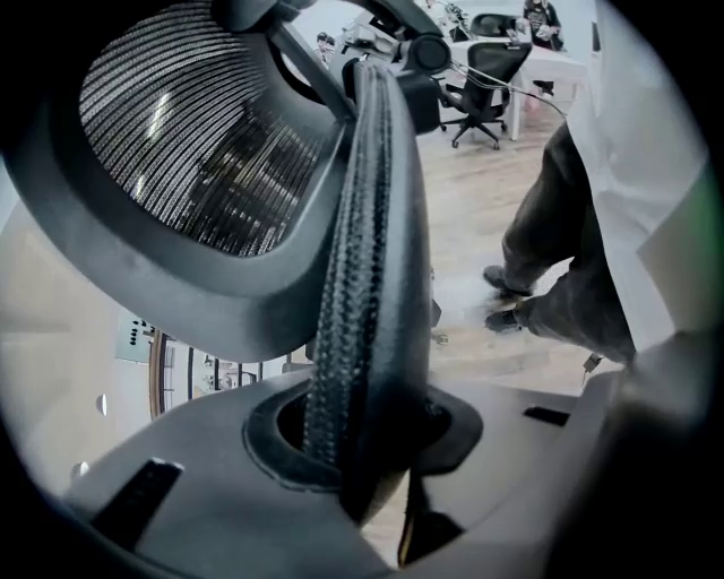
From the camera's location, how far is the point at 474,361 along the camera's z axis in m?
0.79

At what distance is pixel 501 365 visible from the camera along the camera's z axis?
711 mm

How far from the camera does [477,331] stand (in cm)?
82.7

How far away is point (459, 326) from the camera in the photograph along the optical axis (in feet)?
2.90

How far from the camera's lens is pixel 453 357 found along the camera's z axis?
2.793 feet
